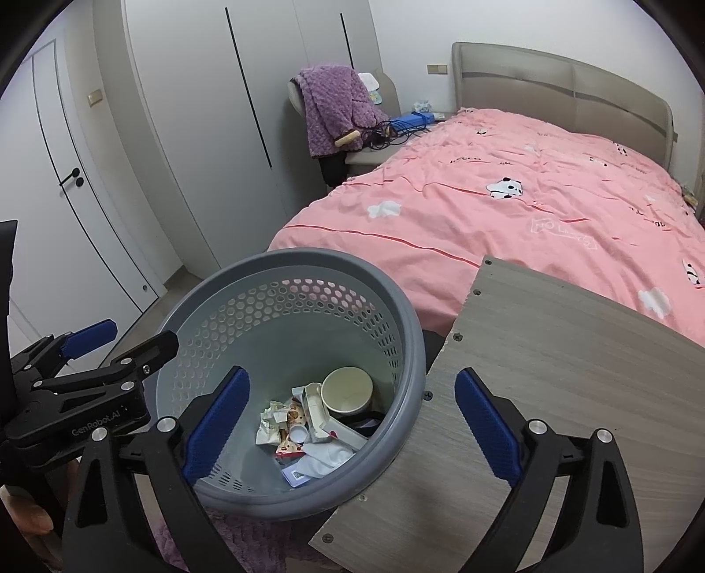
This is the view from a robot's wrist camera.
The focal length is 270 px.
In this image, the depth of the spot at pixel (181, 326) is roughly 25.7 centimetres.
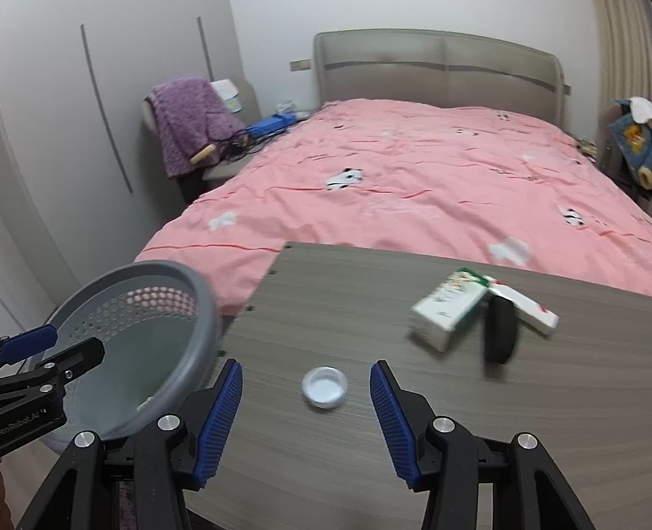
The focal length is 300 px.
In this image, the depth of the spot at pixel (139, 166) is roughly 128.5 centimetres.
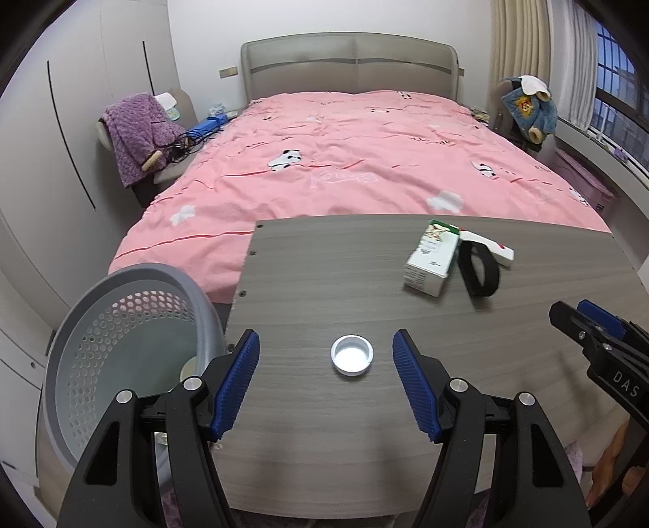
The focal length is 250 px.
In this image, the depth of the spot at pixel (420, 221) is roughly 29.7 centimetres.
